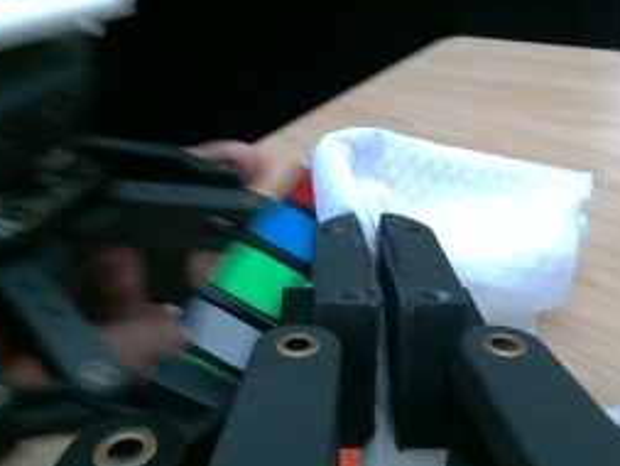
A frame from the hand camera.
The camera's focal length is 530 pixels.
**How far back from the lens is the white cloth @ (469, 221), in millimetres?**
About 148 millimetres.

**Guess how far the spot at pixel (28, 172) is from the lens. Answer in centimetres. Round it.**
About 15 centimetres.

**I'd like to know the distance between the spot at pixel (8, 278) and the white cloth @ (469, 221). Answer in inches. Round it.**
About 5 inches.

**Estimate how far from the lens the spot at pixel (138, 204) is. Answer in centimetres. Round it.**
About 16 centimetres.

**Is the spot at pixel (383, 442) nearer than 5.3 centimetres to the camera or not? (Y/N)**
N.

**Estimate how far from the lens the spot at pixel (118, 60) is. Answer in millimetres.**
About 928 millimetres.

